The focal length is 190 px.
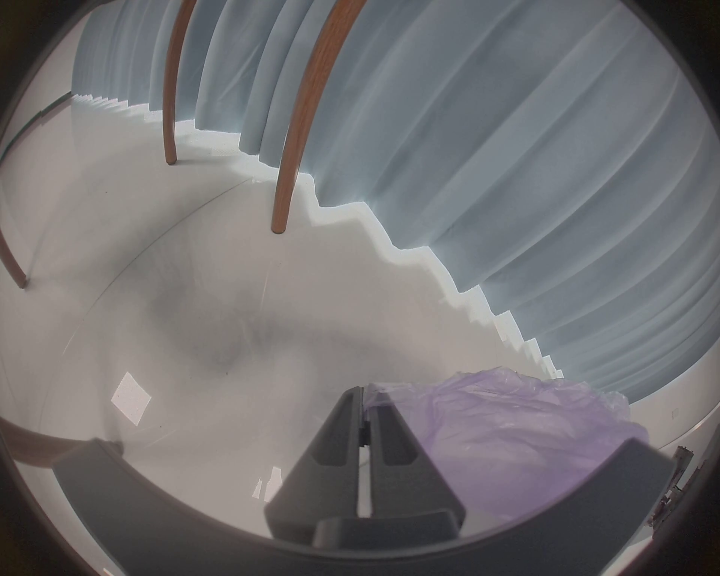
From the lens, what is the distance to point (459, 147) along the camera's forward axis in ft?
0.89

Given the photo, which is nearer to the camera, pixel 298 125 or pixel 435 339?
pixel 298 125

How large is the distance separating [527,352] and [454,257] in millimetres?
483

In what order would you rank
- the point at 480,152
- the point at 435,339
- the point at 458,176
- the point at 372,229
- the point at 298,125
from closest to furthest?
the point at 298,125
the point at 480,152
the point at 458,176
the point at 435,339
the point at 372,229

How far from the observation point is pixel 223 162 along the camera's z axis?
0.35m

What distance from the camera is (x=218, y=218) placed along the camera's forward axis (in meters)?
0.28

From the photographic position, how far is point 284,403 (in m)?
0.21

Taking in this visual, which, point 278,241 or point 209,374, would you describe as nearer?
point 209,374

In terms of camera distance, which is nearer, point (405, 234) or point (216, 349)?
point (216, 349)

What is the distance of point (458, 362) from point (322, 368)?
0.29m

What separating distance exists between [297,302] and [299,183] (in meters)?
0.32

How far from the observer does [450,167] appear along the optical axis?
0.29 metres

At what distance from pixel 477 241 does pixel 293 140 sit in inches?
16.47

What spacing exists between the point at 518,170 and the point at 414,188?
22.4cm

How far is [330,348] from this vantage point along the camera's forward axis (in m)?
0.28

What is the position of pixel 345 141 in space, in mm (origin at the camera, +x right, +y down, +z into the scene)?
(-23, -246, 276)

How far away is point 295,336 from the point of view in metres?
0.26

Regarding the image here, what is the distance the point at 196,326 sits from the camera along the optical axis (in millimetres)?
203

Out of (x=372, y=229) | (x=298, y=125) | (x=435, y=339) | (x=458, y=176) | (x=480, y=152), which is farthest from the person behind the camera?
(x=372, y=229)

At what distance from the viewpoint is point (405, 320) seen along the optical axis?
1.197 feet

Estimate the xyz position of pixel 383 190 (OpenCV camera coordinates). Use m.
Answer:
(0.054, -0.229, 0.424)

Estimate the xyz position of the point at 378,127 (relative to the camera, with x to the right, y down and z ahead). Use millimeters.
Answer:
(33, -276, 273)

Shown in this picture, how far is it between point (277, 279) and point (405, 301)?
247 mm
